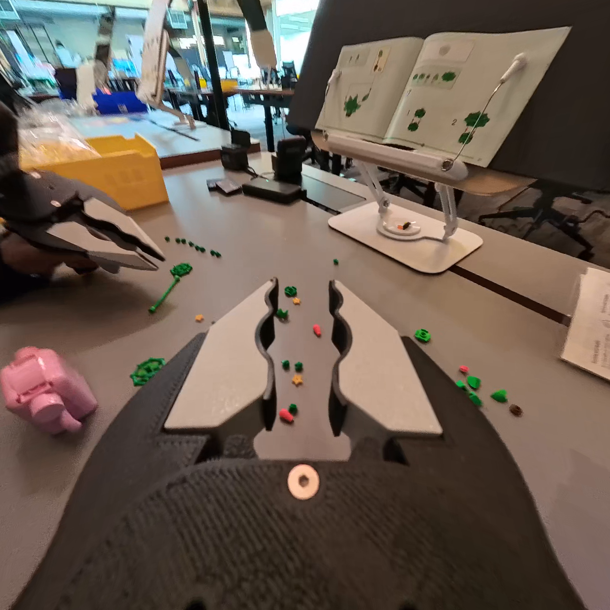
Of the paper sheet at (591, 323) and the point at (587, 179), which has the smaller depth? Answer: The point at (587, 179)
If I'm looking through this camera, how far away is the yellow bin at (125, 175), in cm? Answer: About 49.1 centimetres
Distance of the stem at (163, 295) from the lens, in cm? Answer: About 32.4 centimetres
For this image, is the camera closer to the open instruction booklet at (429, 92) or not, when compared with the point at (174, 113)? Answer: Yep
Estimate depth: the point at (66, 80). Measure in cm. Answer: About 187.0 centimetres
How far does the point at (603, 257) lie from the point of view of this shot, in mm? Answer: About 1638 millimetres
